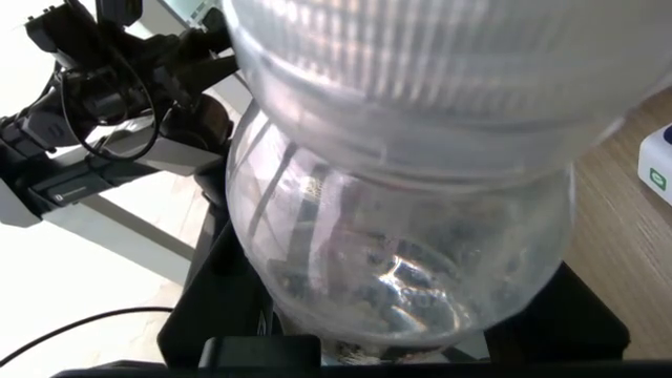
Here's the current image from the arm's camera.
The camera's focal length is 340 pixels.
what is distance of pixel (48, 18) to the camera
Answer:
~12.8 in
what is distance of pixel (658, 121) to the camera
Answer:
~13.7 in
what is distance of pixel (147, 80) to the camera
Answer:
~14.2 in
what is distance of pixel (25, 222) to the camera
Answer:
~18.7 in
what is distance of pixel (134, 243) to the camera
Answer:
~66.1 in
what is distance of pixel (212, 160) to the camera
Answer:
~16.8 in
